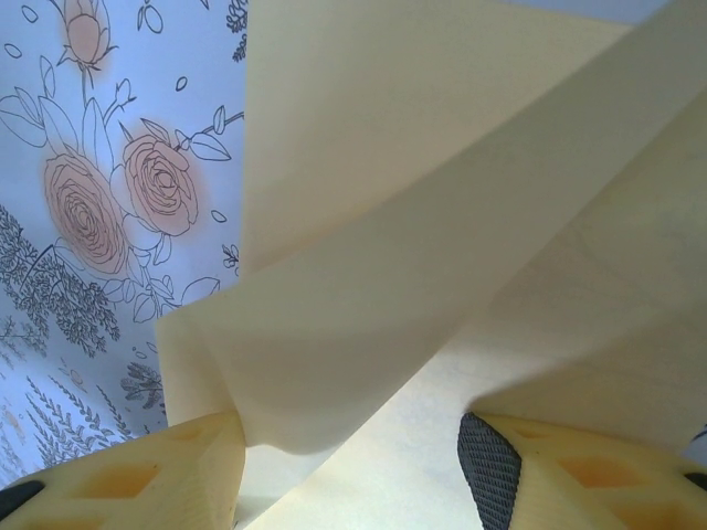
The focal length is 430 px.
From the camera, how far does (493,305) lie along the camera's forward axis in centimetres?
7.8

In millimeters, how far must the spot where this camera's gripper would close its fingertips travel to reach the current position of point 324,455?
27

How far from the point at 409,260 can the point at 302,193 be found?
0.026m

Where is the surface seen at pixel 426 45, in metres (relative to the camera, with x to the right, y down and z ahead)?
(0.011, -0.034, 0.066)

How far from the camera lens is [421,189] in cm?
7.4

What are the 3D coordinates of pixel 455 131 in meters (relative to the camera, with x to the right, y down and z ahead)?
(0.016, -0.021, 0.069)

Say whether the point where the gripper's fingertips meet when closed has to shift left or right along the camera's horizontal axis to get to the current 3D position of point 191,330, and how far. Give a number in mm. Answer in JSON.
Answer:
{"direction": "left", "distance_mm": 41}

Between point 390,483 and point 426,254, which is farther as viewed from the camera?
point 390,483

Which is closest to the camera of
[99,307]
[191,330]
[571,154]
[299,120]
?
[571,154]

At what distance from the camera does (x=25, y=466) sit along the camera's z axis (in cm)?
29.0

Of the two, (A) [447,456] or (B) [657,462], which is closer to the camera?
(B) [657,462]

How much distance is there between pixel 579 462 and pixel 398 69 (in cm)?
7.1

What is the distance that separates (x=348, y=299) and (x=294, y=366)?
2.2 cm

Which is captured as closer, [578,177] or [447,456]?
[578,177]

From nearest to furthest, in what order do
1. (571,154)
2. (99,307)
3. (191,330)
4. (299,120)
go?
(571,154) → (299,120) → (191,330) → (99,307)

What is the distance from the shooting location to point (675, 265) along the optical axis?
0.201 ft

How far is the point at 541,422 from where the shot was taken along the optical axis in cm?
8.1

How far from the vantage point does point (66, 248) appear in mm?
146

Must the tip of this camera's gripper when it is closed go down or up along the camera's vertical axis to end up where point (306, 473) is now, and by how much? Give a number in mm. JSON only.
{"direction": "down", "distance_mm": 22}

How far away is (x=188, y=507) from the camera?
0.063m

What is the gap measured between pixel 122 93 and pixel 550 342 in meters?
0.110

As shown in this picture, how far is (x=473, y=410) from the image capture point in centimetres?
8.9

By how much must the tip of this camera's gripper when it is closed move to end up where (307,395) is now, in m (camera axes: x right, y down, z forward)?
(-0.013, -0.005, 0.006)

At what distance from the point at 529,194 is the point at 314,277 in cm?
4.4

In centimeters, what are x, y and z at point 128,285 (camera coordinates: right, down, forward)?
(-7.2, 0.7, 13.5)

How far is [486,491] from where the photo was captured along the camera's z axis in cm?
8.7

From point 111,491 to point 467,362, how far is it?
6.5 cm
